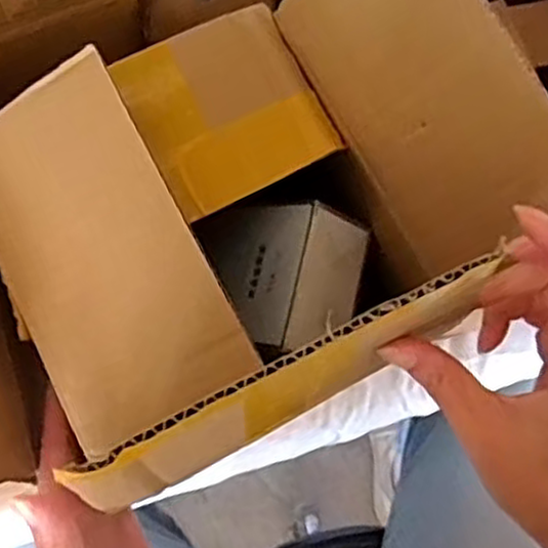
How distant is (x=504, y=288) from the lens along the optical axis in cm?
32.5

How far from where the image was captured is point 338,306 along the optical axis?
0.39 metres

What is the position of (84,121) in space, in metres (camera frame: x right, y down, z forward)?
(-0.085, -0.068, 0.323)

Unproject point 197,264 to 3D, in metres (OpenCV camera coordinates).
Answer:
(-0.032, -0.004, 0.307)

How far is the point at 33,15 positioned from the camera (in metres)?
0.41

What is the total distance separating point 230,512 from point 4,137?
889mm

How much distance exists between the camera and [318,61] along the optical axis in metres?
0.37

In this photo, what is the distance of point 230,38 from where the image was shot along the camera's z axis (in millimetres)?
372

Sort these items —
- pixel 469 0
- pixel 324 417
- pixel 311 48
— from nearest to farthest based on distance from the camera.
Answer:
pixel 469 0, pixel 311 48, pixel 324 417

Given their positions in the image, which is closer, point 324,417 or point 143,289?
point 143,289

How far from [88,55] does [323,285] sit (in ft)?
0.52

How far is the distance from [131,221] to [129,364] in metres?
0.06

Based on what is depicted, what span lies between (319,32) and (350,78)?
2.9cm

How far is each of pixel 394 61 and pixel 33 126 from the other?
168mm

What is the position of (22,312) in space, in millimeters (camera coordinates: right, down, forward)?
(-116, 18, 338)

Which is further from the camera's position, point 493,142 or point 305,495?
point 305,495

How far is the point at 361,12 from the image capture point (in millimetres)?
337

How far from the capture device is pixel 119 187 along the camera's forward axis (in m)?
0.32

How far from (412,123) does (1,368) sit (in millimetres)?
230

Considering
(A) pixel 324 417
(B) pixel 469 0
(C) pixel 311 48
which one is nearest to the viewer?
(B) pixel 469 0

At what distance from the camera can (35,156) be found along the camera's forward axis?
13.15 inches

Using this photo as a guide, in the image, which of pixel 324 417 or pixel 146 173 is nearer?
pixel 146 173

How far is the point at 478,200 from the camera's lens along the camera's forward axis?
33.3 centimetres
